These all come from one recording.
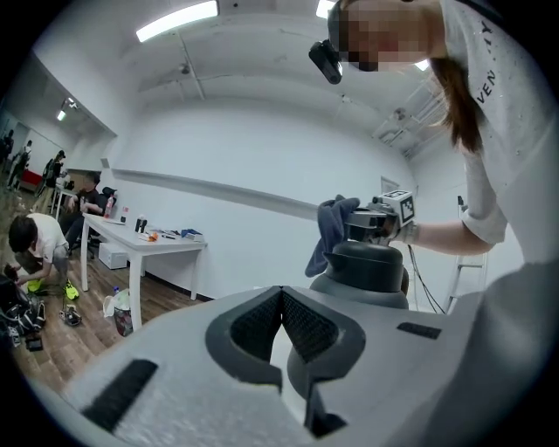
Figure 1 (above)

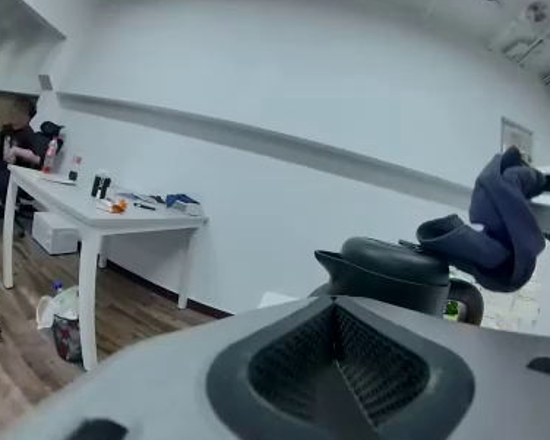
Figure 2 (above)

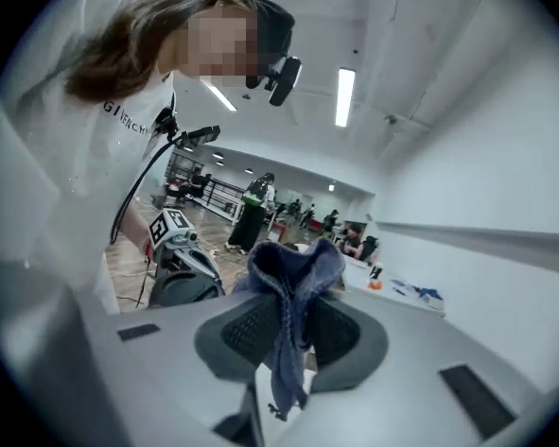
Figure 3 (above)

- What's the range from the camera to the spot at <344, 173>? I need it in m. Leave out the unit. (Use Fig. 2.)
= 1.52
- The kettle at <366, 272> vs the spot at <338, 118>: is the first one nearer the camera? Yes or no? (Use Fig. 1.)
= Yes
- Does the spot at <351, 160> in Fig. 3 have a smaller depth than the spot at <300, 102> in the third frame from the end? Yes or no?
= No
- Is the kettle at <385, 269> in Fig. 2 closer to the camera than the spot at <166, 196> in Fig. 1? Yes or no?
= Yes
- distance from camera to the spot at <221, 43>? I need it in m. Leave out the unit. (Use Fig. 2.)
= 1.63
